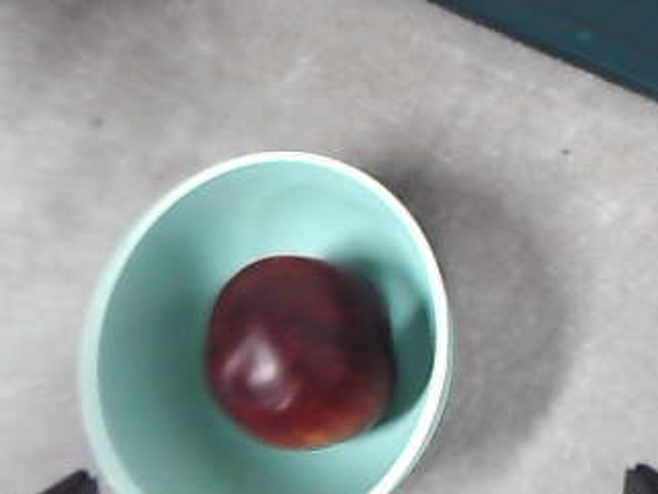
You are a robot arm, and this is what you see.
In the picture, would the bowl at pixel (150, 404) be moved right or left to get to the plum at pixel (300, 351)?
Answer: right
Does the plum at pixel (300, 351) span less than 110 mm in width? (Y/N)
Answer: Y
